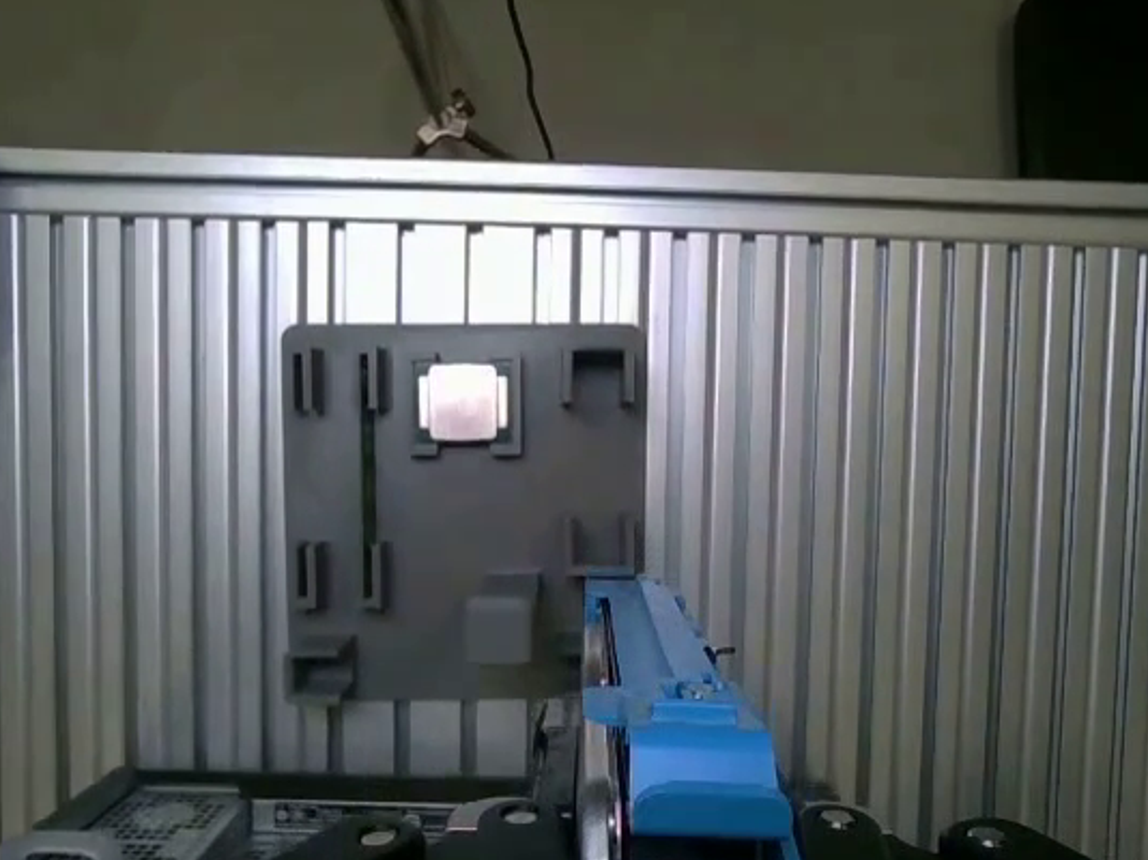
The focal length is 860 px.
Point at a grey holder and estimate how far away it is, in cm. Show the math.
Pixel: (465, 461)
Opposite edges: (464, 327), (464, 697)
Size in pixels = 697 − 327 = 370 px
Actual size ≈ 21.2 cm
Distance = focal length × actual size ÷ size in pixels = 860 × 21.2 ÷ 370 = 49.3 cm
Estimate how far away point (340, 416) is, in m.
0.48
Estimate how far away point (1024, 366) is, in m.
0.51
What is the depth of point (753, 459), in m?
0.50
